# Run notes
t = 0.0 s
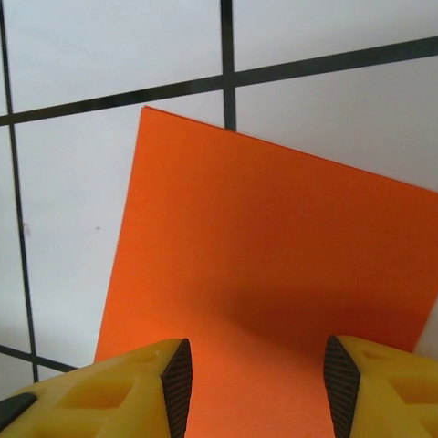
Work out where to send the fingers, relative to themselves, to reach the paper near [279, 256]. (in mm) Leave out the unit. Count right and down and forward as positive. (5, -21, 15)
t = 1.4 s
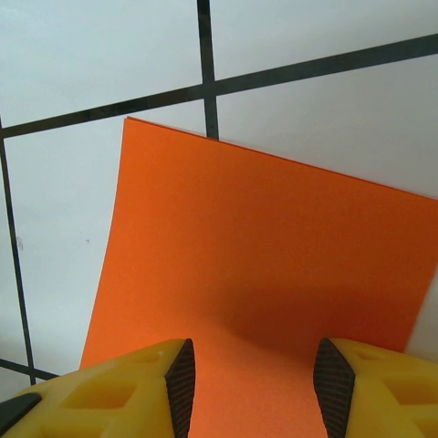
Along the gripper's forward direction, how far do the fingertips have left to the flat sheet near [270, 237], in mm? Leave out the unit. 15
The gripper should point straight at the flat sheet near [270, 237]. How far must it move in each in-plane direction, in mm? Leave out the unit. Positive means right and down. (3, -27)
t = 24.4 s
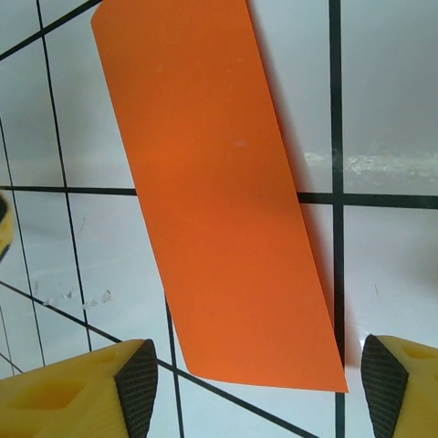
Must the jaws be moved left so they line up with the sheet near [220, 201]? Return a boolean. true
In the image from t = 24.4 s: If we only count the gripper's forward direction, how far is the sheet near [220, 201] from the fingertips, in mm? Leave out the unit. 76
